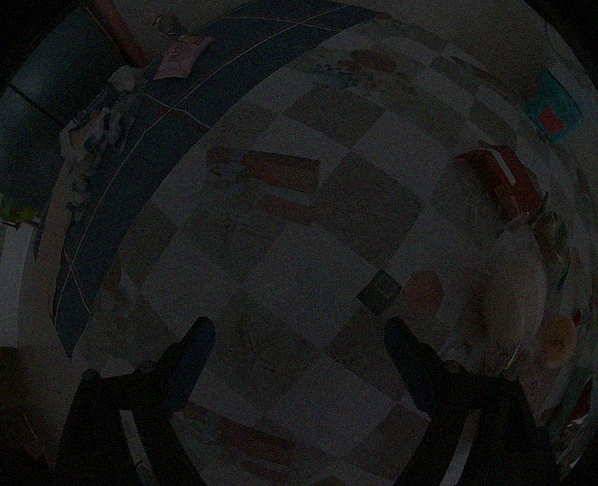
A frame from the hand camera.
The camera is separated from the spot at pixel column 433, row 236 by 5 in.
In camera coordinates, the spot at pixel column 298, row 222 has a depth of 6 in.
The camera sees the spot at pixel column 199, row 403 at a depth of 5 in.
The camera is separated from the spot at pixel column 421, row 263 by 5 in.
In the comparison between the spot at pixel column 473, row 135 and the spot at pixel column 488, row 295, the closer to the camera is the spot at pixel column 488, row 295.
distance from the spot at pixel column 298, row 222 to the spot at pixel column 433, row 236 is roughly 4 in
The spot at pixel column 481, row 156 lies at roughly 5 in from the camera.
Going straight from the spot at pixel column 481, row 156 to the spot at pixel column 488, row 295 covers 4 in.
